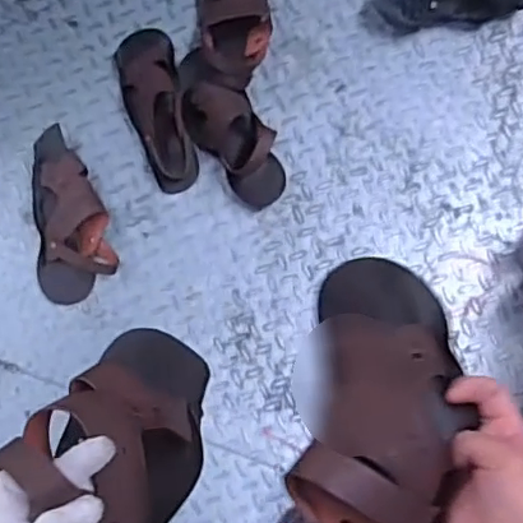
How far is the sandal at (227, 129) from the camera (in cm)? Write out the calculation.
Edge pixels: (183, 60), (276, 202)
True size ≈ 27.4 cm
Apparent size = √((276 - 183)² + (202 - 60)²) = 170 px
Focal length ≈ 710 px
Distance = focal length × true size / apparent size = 710 × 27.4 / 170 = 114.4 cm
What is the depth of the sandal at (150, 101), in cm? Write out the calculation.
Edge pixels: (138, 30), (174, 194)
True size ≈ 27.6 cm
Apparent size = √((174 - 138)² + (194 - 30)²) = 168 px
Distance = focal length × true size / apparent size = 710 × 27.6 / 168 = 116.6 cm
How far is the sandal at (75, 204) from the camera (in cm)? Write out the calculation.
Edge pixels: (55, 124), (70, 306)
True size ≈ 29.9 cm
Apparent size = √((70 - 55)² + (306 - 124)²) = 183 px
Distance = focal length × true size / apparent size = 710 × 29.9 / 183 = 116.0 cm
